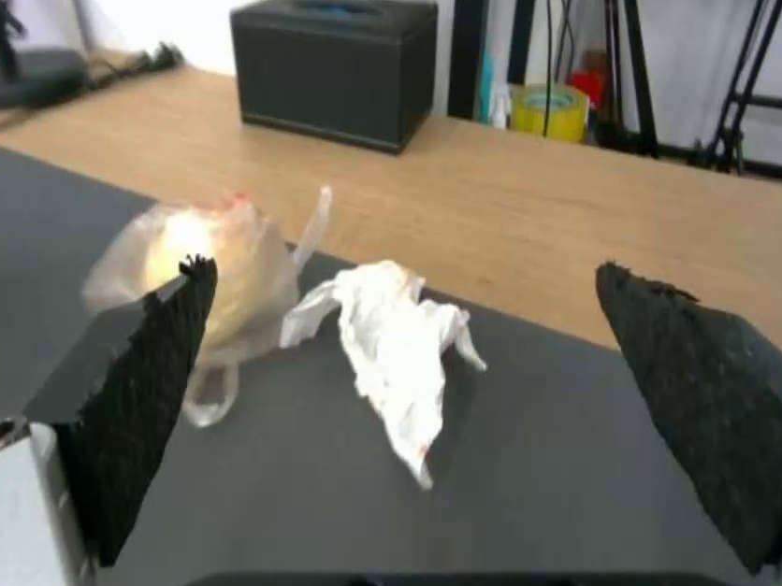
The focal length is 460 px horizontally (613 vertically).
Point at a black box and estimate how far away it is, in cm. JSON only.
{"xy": [330, 66], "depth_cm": 46.3}
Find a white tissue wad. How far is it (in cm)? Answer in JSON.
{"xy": [396, 335], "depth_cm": 24.0}
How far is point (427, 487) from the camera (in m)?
0.208
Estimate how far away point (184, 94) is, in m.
0.607
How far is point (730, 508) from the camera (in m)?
0.081
